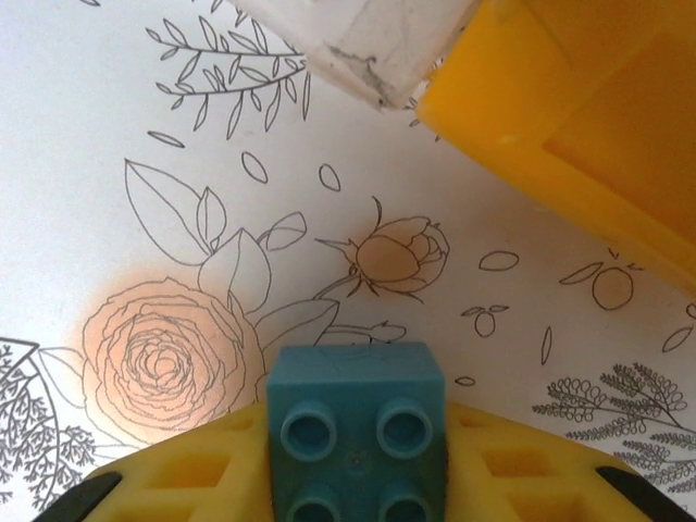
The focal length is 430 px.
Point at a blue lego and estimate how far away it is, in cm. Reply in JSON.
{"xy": [356, 412], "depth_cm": 7.4}
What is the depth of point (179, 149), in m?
0.09
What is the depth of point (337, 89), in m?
0.09
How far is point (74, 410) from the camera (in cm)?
9.5
